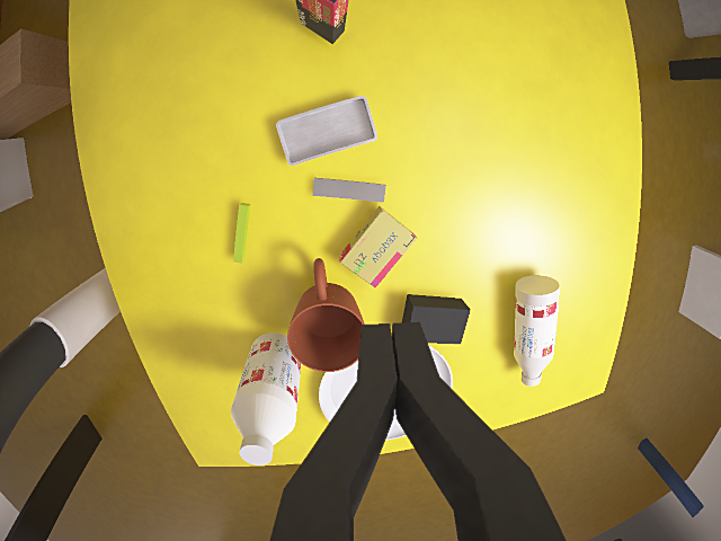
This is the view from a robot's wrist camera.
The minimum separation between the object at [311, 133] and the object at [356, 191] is 0.8 in.
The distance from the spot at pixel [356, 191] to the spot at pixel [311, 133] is 3.1 in.
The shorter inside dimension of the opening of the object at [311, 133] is 1.7 in.
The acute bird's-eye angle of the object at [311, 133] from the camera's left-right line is 16°.
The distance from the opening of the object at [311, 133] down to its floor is 0.5 in.
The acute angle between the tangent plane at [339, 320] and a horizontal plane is 0°.
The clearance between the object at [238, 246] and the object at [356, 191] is 2.7 in.
